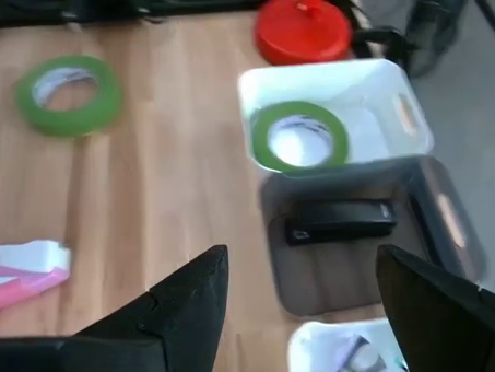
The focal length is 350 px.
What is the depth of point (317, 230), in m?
0.372
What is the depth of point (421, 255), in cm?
40.1
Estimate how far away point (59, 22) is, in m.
0.549
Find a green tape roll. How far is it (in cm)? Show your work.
Location: (77, 121)
Endpoints: (25, 118), (112, 75)
Size in the image = √((112 − 25)² + (118 − 75)²) = 97 px
True size ≈ 12.1 cm
Distance = focal length × true size / size in the image = 350 × 12.1 / 97 = 43.7 cm
